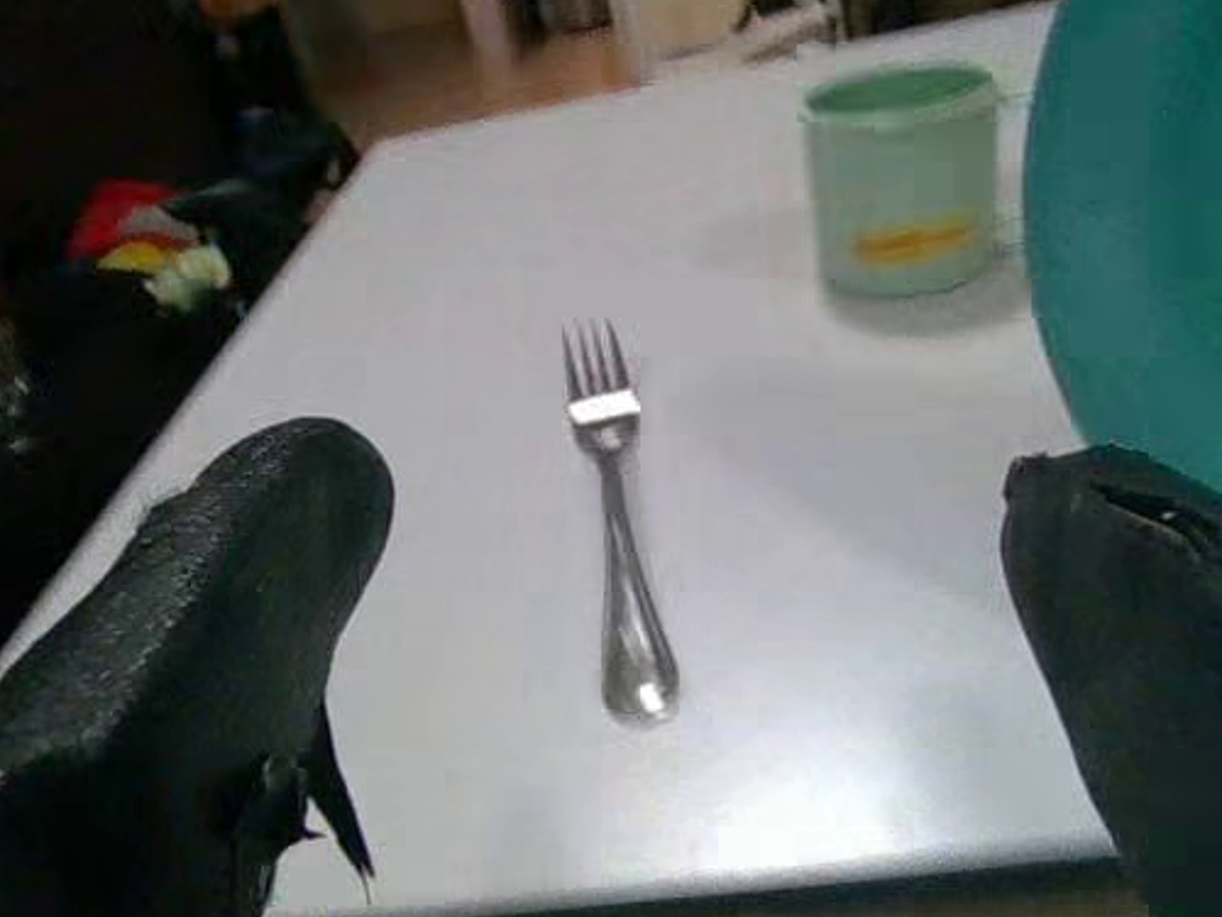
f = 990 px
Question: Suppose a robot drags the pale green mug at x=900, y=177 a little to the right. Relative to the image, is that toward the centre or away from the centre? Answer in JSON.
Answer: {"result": "away from the centre"}

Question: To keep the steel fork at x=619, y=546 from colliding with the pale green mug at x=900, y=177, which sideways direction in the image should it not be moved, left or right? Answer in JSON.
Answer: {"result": "right"}

